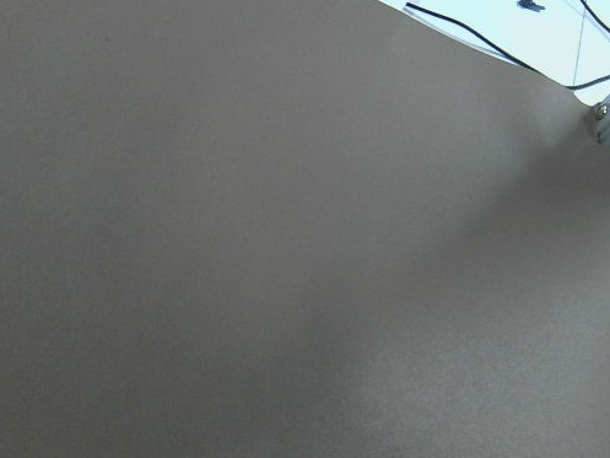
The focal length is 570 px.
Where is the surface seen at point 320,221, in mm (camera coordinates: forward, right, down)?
(248, 7, -3)

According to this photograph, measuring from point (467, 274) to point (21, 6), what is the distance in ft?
0.771

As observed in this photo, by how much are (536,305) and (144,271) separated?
0.560 ft

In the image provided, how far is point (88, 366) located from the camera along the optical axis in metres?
0.198

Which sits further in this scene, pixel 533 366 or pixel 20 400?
pixel 533 366

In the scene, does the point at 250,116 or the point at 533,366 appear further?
the point at 250,116

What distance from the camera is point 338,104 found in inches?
11.14

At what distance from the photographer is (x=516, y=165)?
0.294 metres

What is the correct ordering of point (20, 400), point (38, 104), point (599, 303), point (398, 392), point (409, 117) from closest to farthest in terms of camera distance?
1. point (20, 400)
2. point (398, 392)
3. point (38, 104)
4. point (599, 303)
5. point (409, 117)

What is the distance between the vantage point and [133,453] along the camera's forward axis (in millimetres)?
189

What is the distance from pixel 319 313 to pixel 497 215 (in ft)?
0.354

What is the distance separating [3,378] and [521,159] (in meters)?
0.252

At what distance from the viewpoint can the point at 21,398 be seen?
0.620 ft

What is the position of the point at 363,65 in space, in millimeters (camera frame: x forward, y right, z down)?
(301, 31, -87)

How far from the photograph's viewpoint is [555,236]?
0.911 ft

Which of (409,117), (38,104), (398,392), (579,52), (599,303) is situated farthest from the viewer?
(579,52)

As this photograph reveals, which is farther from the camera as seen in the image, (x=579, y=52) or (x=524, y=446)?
(x=579, y=52)

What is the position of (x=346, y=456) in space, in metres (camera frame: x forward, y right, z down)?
(0.204, 0.015, 0.081)

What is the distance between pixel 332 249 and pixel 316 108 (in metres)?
0.077

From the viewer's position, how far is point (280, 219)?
0.800 ft

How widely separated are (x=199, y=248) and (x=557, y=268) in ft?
0.551

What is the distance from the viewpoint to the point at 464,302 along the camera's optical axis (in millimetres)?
247

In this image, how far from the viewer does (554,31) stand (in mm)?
542
